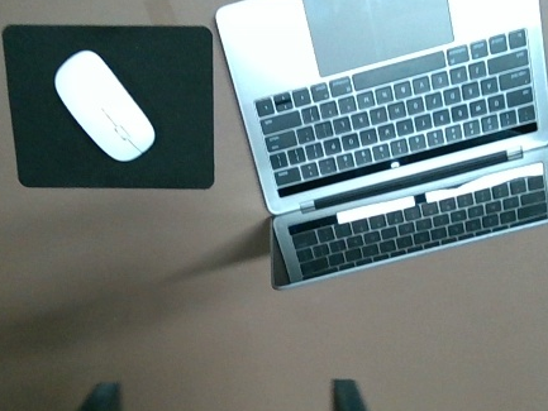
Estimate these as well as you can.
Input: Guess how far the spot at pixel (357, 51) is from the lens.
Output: 48.1 cm
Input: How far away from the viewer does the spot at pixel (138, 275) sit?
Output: 53.5 cm
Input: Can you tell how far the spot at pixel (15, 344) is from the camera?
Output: 55.1 cm
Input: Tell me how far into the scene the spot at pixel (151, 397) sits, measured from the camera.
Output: 57.3 cm
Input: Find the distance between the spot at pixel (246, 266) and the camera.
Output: 53.7 cm
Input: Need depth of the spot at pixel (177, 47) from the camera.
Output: 48.0 cm
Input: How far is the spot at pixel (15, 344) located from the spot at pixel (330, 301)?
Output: 36.6 cm
